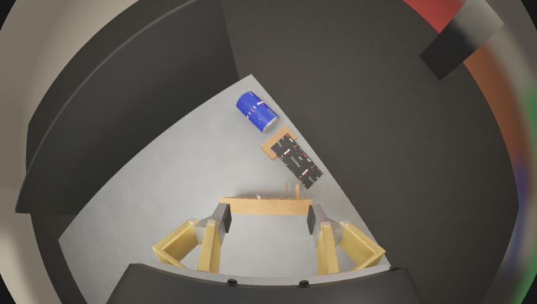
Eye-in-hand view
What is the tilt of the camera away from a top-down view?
about 13°
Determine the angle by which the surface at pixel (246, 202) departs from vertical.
about 90°
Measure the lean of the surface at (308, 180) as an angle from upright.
about 82°
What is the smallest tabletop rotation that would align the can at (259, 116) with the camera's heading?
about 43°
